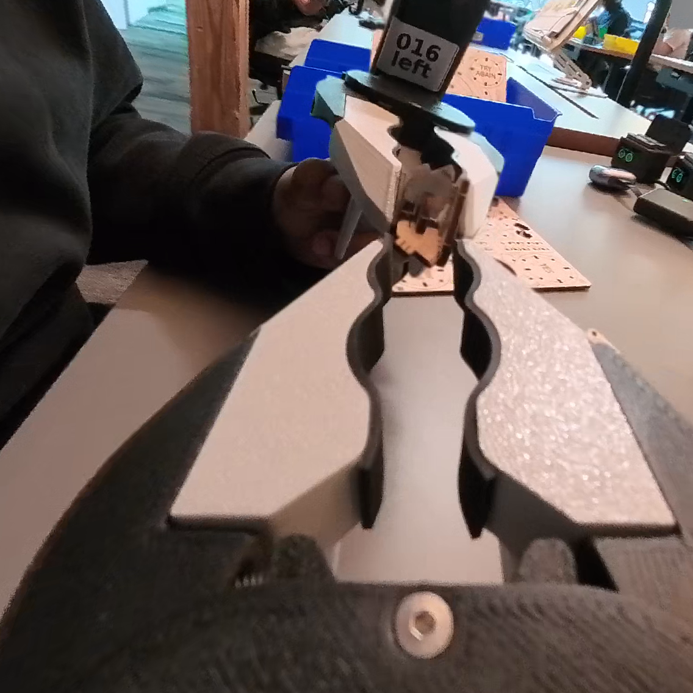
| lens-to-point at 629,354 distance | 32.4 centimetres |
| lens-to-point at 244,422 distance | 8.2 centimetres |
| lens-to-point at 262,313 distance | 32.7 centimetres |
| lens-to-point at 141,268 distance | 39.2 centimetres |
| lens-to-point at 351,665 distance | 5.2 centimetres |
